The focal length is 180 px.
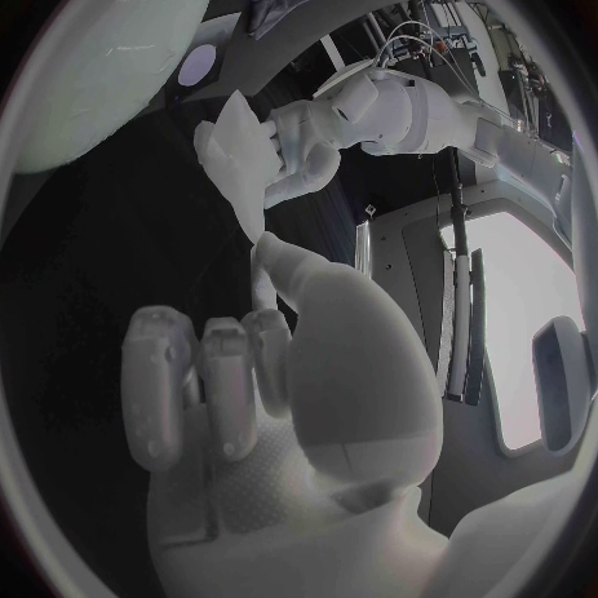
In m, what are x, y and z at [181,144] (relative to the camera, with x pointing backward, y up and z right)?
(-0.485, 0.491, -0.460)

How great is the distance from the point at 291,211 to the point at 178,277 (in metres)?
0.816

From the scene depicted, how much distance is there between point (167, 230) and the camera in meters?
0.454

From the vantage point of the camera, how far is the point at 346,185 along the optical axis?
7.450ft

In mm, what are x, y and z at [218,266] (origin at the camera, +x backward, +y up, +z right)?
(-625, 101, -309)

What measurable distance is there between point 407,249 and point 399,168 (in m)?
1.026

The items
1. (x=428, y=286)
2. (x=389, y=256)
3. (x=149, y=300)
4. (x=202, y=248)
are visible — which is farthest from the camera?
(x=389, y=256)

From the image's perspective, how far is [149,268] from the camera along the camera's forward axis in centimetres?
40.1

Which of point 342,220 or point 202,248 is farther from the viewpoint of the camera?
point 342,220

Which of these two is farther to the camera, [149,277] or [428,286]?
[428,286]

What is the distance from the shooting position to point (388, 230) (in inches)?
83.82

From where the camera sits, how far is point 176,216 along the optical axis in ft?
1.580

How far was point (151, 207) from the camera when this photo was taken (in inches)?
15.95

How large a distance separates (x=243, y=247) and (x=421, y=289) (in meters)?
1.581

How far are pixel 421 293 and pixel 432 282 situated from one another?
0.162 meters

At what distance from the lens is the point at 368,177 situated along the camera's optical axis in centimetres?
213.6

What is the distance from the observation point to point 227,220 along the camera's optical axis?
67.7 cm

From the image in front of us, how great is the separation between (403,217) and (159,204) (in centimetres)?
265.5

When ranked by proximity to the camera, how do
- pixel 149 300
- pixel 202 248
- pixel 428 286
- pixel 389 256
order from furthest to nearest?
pixel 389 256 → pixel 428 286 → pixel 202 248 → pixel 149 300

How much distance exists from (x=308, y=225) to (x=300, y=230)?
0.134 m

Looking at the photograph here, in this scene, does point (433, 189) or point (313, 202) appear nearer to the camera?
point (313, 202)

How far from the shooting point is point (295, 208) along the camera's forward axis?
3.753 ft

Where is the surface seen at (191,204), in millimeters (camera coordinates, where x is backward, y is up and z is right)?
(-533, 280, -394)
